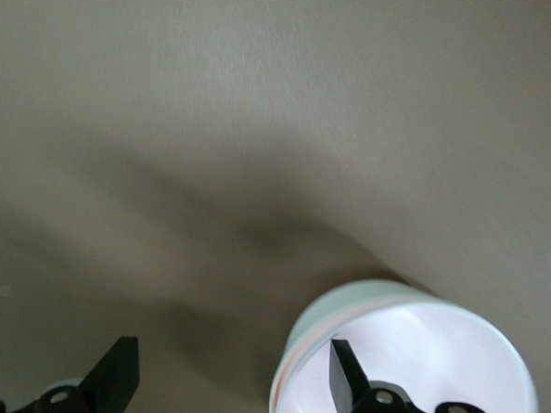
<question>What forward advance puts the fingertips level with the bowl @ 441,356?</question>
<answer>Around 3.4 cm</answer>
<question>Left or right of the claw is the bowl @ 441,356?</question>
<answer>Right</answer>
